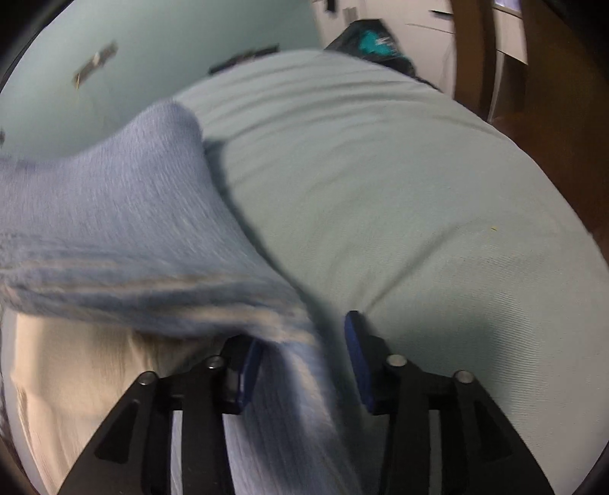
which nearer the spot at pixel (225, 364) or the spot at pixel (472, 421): The spot at pixel (472, 421).
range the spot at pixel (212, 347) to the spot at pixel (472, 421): 9.8 cm.
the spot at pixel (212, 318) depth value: 8.8 cm.
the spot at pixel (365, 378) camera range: 6.8 cm.
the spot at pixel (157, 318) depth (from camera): 8.4 cm.
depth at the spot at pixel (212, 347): 8.7 cm.
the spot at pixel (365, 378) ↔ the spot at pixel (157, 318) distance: 8.7 cm.
